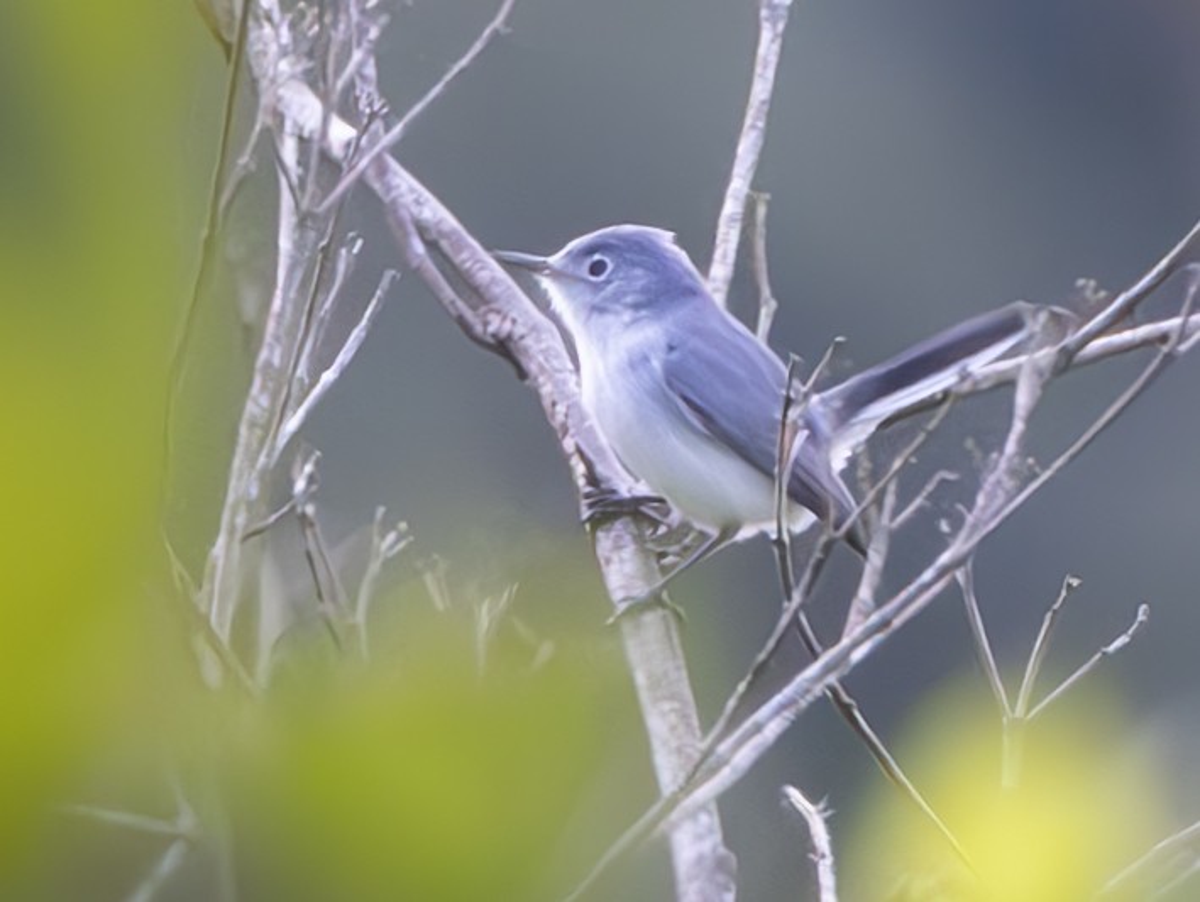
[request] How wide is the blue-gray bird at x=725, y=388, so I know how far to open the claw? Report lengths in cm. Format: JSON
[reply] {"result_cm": 4.2}
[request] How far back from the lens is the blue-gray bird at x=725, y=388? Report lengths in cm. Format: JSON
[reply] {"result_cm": 38.8}
